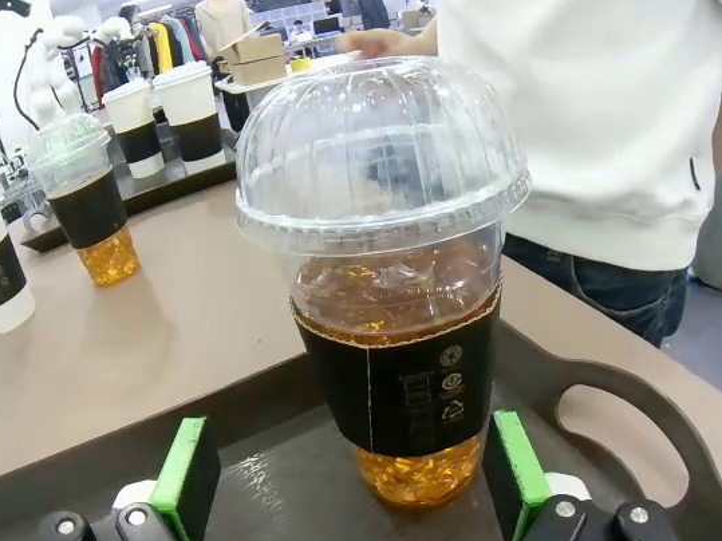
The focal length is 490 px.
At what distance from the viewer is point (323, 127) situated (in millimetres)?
119

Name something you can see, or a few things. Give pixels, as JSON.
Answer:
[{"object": "clear dome-lidded cup", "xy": [390, 292]}]

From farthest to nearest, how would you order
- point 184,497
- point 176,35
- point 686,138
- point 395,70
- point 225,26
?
point 225,26 > point 176,35 > point 686,138 > point 395,70 > point 184,497

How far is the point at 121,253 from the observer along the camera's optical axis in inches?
18.00

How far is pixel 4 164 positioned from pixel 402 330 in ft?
9.342

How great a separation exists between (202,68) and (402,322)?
0.633 m

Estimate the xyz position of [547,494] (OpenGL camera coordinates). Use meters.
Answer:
(0.041, -0.049, -0.094)

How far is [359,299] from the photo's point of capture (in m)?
0.135

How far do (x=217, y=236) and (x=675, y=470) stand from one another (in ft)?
1.556

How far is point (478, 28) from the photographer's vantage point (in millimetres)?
407

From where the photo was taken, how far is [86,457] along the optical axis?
226mm

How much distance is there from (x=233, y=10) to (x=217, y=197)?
4.236m

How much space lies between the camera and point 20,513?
0.208m

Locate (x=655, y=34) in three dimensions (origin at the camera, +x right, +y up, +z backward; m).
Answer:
(0.245, 0.200, -0.318)

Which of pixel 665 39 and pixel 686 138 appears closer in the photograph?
pixel 665 39

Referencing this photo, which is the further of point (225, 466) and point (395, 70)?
point (225, 466)

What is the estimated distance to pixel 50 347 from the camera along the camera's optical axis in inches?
14.78

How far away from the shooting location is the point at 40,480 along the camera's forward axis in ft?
0.706
